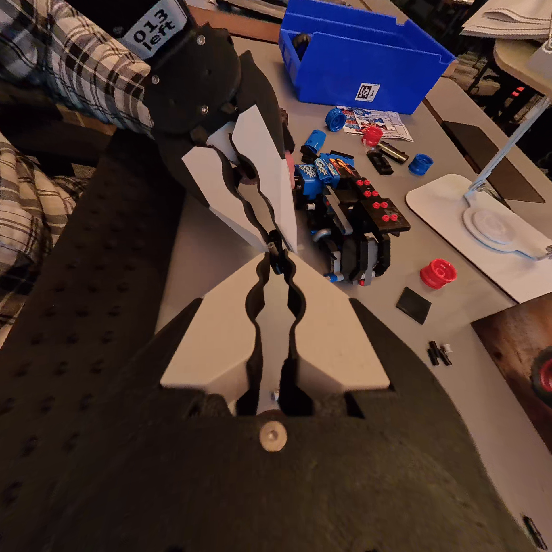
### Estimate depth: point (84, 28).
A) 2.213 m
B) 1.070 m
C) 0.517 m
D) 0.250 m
D

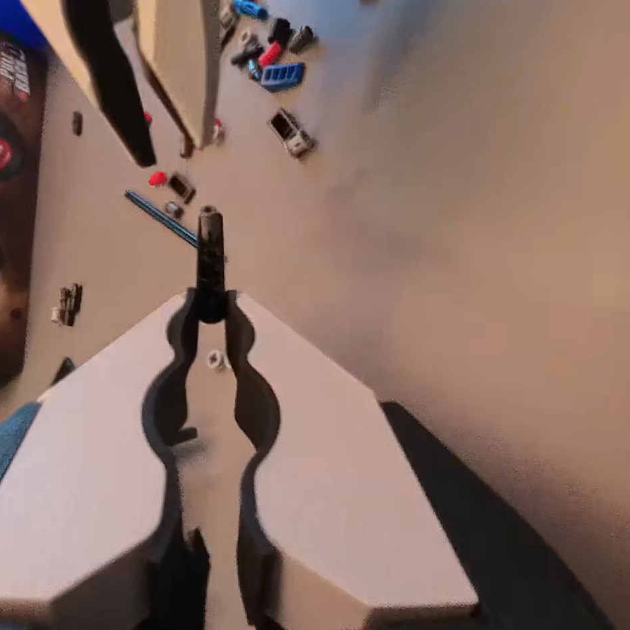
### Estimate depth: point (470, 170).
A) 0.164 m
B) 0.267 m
A

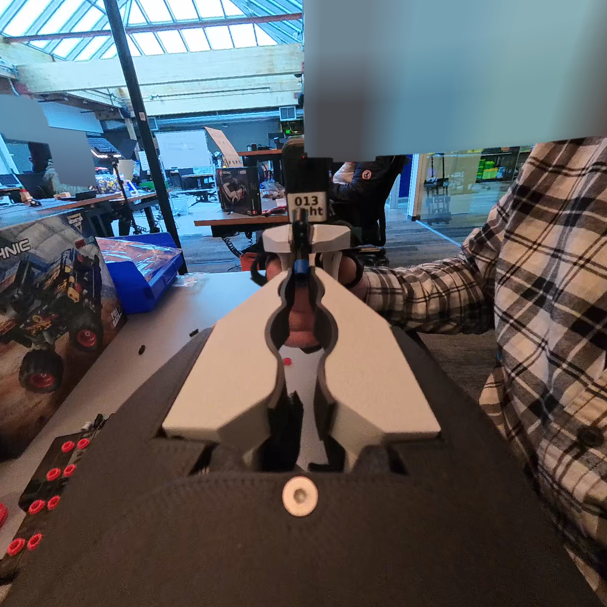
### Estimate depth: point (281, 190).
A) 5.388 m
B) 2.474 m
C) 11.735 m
B

